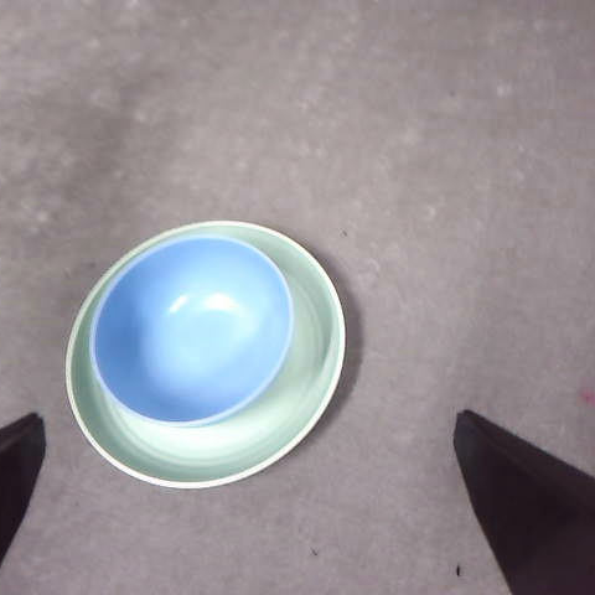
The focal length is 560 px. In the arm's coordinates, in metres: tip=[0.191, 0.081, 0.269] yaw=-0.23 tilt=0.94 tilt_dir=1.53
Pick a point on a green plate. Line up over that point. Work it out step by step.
Green plate: at (232, 449)
Where the gripper would land: (354, 562)
Gap right in the picture ≈ -0.073 m
Gap up in the picture ≈ 0.068 m
Picture right, in the arm's axes = (cos(yaw), sin(yaw)) = (cos(-0.23), sin(-0.23)) = (0.974, -0.228)
Picture up, in the arm's axes = (-sin(yaw), cos(yaw)) = (0.228, 0.974)
Move = gap right × picture right + gap up × picture up = -0.073 × (0.974, -0.228) + 0.068 × (0.228, 0.974) = (-0.056, 0.083) m
Target = tip + move = (0.191, 0.081) + (-0.056, 0.083) = (0.135, 0.164) m
Distance to move = √((-0.056)² + 0.083²) = 0.100 m
Lined up before moving (within 0.02 m)? 0.100 ≥ 0.02, so no
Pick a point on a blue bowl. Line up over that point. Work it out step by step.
Blue bowl: at (191, 331)
Where the gripper would land: (354, 562)
Gap right in the picture ≈ -0.106 m
Gap up in the picture ≈ 0.159 m
Picture right, in the arm's axes = (cos(yaw), sin(yaw)) = (cos(-0.23), sin(-0.23)) = (0.974, -0.228)
Picture up, in the arm's axes = (-sin(yaw), cos(yaw)) = (0.228, 0.974)
Move = gap right × picture right + gap up × picture up = -0.106 × (0.974, -0.228) + 0.159 × (0.228, 0.974) = (-0.067, 0.179) m
Target = tip + move = (0.191, 0.081) + (-0.067, 0.179) = (0.124, 0.260) m
Distance to move = √((-0.067)² + 0.179²) = 0.191 m
Lined up before moving (within 0.02 m)? 0.191 ≥ 0.02, so no
